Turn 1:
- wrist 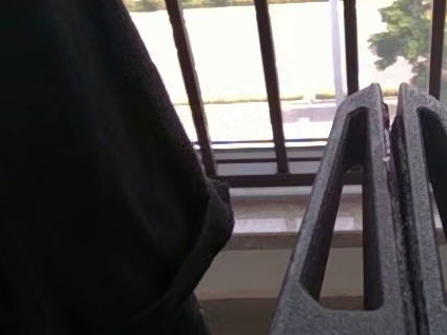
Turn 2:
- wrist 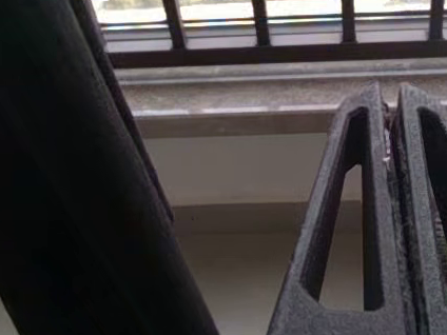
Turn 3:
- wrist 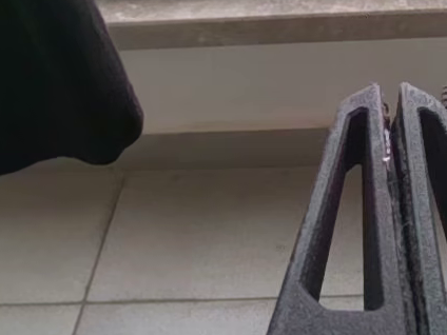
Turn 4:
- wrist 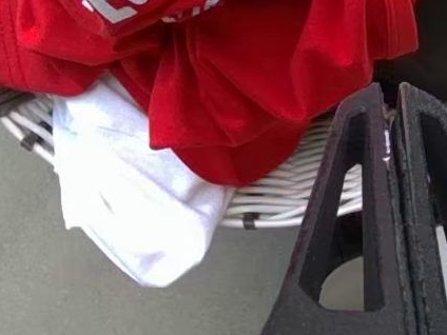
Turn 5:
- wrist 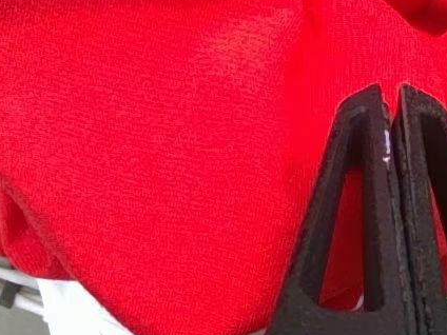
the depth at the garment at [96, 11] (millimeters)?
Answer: 128 mm
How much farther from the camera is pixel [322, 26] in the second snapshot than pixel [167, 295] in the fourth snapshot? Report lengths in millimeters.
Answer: 250 mm
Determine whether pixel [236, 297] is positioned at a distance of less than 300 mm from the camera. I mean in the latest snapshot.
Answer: Yes
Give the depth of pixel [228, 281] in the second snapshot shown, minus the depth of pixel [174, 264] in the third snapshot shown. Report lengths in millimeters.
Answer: 160 mm
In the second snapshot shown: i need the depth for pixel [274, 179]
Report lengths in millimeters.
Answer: 1078 mm
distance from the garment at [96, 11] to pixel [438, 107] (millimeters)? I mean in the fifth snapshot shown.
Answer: 64 mm
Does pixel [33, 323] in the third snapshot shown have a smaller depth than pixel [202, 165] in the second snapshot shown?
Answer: Yes
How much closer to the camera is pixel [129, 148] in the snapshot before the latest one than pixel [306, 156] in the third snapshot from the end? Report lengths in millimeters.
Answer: 699 mm
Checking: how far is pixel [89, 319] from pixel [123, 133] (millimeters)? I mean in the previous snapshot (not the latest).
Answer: 473 mm
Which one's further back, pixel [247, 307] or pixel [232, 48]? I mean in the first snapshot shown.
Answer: Pixel [247, 307]
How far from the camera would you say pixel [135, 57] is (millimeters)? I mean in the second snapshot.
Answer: 1043 mm
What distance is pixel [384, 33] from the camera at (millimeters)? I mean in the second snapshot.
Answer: 973 mm
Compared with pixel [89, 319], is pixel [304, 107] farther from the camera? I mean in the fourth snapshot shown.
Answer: No
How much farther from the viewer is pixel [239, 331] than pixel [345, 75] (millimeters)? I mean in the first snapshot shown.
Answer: 305 mm
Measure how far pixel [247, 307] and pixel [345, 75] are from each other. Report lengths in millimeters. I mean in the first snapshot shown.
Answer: 526 mm
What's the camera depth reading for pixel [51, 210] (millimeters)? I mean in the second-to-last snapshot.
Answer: 714 mm
